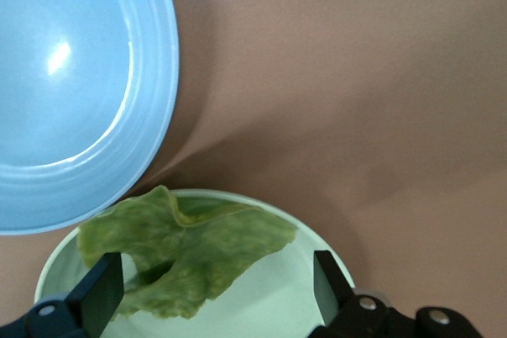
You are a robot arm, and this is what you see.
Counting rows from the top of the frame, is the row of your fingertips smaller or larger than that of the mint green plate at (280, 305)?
Smaller
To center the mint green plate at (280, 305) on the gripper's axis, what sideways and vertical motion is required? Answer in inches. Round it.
Right 2 inches / down 2 inches
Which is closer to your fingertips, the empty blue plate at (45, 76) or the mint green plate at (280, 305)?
The mint green plate
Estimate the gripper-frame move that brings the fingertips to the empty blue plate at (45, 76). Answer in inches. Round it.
Left 4 inches / up 4 inches / forward 1 inch
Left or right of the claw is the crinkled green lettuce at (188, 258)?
Left
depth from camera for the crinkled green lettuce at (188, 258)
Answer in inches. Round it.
7 inches
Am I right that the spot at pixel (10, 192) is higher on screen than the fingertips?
Yes
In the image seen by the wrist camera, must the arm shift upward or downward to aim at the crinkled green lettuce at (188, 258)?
Down
